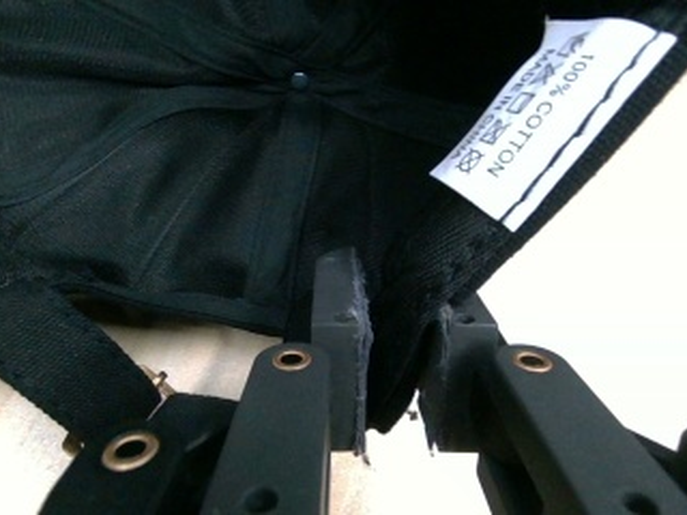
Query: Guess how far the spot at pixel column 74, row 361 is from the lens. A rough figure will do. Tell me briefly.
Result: 8 cm, roughly.
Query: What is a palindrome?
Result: A palindrome is a word or phrase that reads the same forwards and backwards.
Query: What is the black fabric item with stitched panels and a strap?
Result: A black cap
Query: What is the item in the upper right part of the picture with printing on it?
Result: A white care label
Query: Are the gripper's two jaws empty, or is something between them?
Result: Black fabric is between them
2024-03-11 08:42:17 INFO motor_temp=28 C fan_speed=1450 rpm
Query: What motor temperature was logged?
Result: 28 C
